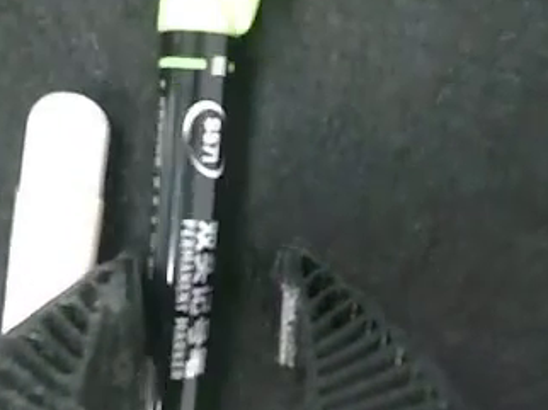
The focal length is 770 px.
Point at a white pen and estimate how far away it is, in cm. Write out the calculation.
Location: (55, 211)
Edges: (12, 209), (102, 220)
Size in the image = sqrt((102 - 12)^2 + (220 - 209)^2) = 91 px
True size: about 1.4 cm
Distance = focal length * true size / size in the image = 770 * 1.4 / 91 = 11.8 cm
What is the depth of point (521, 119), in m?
0.123
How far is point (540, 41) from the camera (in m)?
0.122
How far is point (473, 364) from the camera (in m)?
0.126
